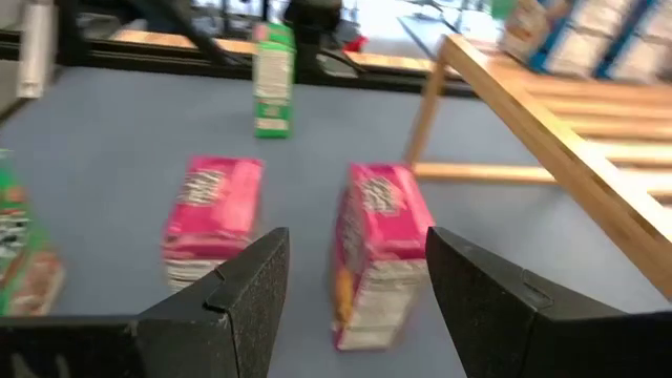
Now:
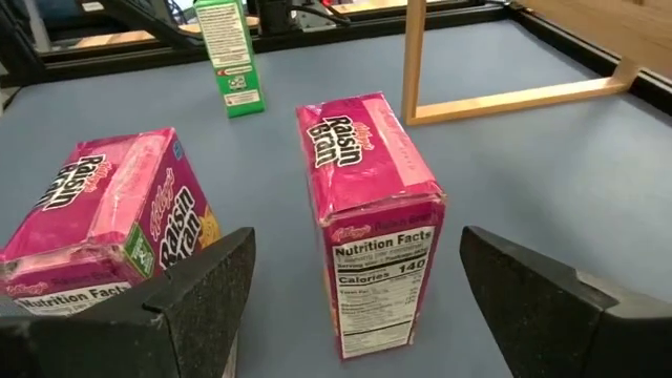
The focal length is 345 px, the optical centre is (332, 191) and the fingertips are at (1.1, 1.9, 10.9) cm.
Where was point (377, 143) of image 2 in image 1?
[405, 202]
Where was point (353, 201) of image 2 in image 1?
[390, 236]
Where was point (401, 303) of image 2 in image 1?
[393, 310]
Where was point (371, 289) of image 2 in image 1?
[380, 295]
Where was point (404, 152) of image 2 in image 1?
[422, 212]
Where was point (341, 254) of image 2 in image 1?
[373, 268]
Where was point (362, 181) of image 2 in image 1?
[395, 225]
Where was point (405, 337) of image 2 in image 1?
[387, 339]
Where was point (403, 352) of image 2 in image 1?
[382, 352]
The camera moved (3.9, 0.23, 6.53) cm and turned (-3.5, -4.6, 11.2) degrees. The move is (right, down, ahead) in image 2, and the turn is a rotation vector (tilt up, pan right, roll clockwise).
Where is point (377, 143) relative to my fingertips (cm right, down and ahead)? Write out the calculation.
Same point in image 1: (405, 202)
Lens distortion: small
Without the rotation = (405, 202) rotated by (3.5, 4.6, -11.2) degrees = (433, 164)
Disparity in x = 433 - 377 = 56 px
Pixels from centre = 433 - 332 = 101 px
Depth = (focal length * move right - pixels from centre * move ahead) / disparity = (345 * 3.9 - 101 * 6.53) / 56 = (1345.5 - 659.53) / 56 = 685.97 / 56 = 12.2 cm
Right of the camera = (x - centre x) * depth / focal length = (377 - 332) * 12.2 / 345 = 1.6 cm
Down from the camera = (y - centre y) * depth / focal length = (143 - 191) * 12.2 / 345 = -1.7 cm
From the fingertips = (right, down, depth) - fingertips = (1.6, -1.7, 12.2) - (1.1, 1.9, 10.9) = (0.5, -3.6, 1.3) cm
Between the fingers? no
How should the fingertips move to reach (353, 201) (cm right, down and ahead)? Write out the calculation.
Same point in image 1: (390, 236)
Lens distortion: small
Without the rotation = (390, 236) rotated by (3.5, 4.6, -11.2) degrees = (424, 200)
Disparity in x = 424 - 353 = 71 px
Pixels from centre = 424 - 332 = 92 px
Depth = (focal length * move right - pixels from centre * move ahead) / disparity = (345 * 3.9 - 92 * 6.53) / 71 = (1345.5 - 600.76) / 71 = 744.74 / 71 = 10.5 cm
Right of the camera = (x - centre x) * depth / focal length = (353 - 332) * 10.5 / 345 = 0.6 cm
Down from the camera = (y - centre y) * depth / focal length = (201 - 191) * 10.5 / 345 = 0.3 cm
From the fingertips = (right, down, depth) - fingertips = (0.6, 0.3, 10.5) - (1.1, 1.9, 10.9) = (-0.5, -1.6, -0.4) cm
Between the fingers? maybe
